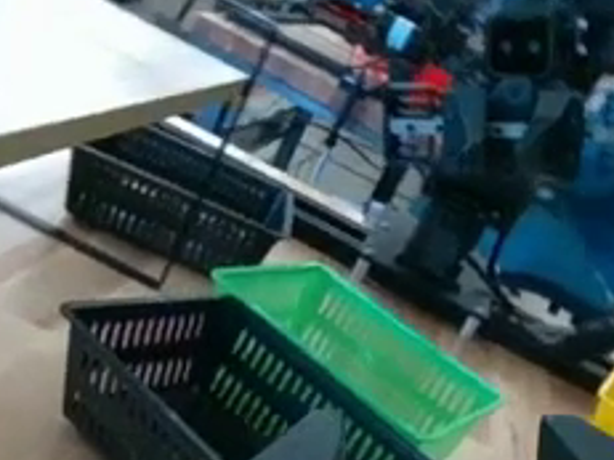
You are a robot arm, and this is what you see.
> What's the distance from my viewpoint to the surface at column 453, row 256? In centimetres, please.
around 76.2 cm
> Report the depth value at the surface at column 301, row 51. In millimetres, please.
around 1988 mm
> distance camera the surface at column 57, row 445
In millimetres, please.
around 376 mm
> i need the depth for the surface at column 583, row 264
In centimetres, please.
around 72.0 cm
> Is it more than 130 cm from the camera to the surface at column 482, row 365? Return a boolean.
false
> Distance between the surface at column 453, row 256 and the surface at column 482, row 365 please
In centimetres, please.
around 11.0 cm
